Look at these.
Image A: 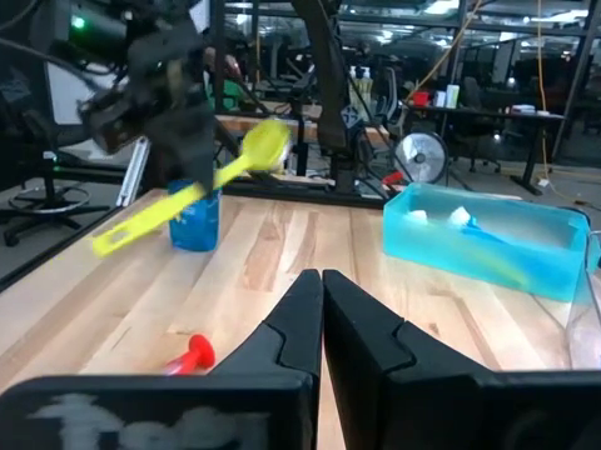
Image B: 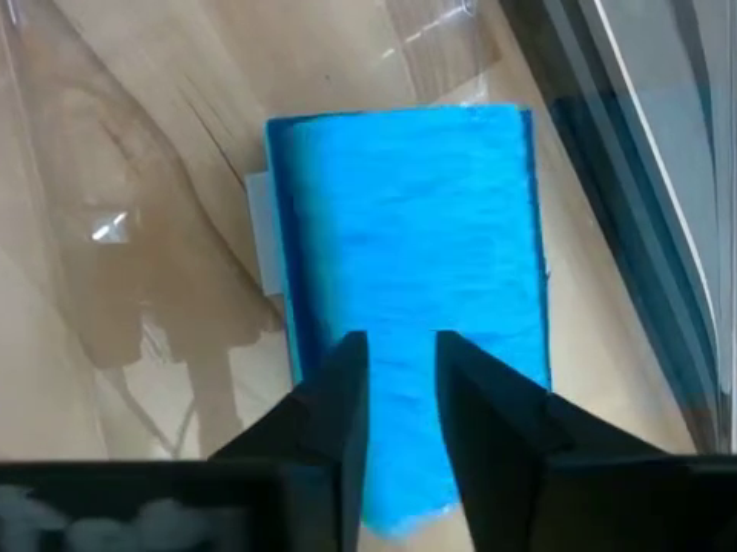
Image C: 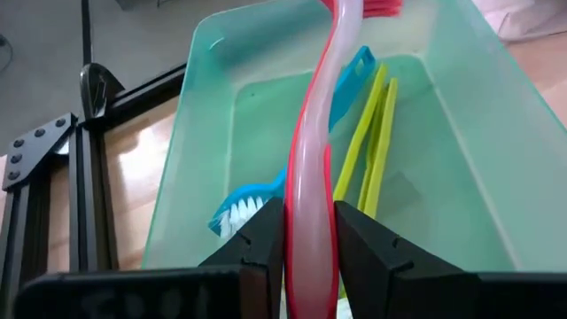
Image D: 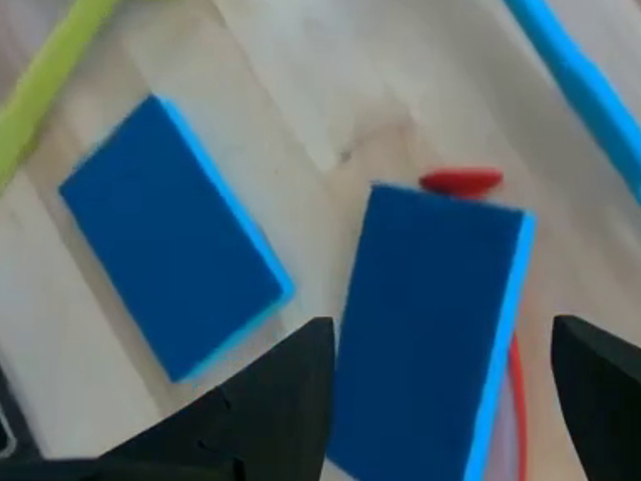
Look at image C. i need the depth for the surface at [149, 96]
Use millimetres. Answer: Estimated at 280 mm.
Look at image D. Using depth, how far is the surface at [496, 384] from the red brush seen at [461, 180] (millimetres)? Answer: It's about 71 mm.
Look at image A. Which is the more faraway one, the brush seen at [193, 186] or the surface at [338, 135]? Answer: The surface at [338, 135] sits farther back.
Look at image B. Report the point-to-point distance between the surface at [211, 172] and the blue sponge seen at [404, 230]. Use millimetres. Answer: That's roughly 67 mm.
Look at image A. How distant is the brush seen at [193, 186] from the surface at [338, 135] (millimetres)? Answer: About 406 mm apart.
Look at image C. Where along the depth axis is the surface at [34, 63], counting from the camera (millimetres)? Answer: That's 2065 mm.
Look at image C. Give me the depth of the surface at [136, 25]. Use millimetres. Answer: 2075 mm, roughly.
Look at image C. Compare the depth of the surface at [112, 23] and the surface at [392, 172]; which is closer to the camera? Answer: The surface at [392, 172] is closer to the camera.
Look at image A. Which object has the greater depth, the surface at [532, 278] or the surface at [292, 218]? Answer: Probably the surface at [292, 218].
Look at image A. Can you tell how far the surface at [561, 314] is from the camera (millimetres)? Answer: Maybe 465 mm.
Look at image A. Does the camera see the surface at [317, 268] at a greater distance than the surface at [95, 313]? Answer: yes
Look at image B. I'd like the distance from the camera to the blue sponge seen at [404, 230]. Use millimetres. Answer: Looks like 135 mm.
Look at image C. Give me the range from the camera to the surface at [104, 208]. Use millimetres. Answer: About 221 mm from the camera.
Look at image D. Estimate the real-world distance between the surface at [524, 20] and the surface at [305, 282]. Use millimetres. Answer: roughly 127 mm
